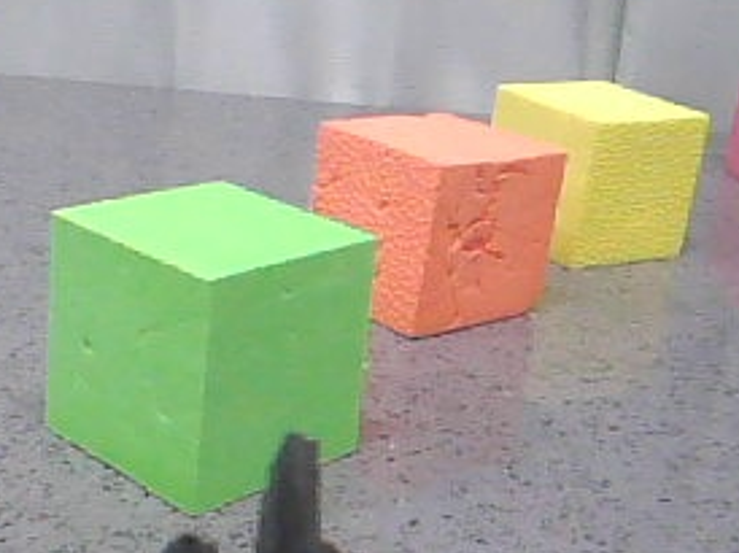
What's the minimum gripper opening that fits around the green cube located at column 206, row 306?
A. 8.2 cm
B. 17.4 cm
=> A
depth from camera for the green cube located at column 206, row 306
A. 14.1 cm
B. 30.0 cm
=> B
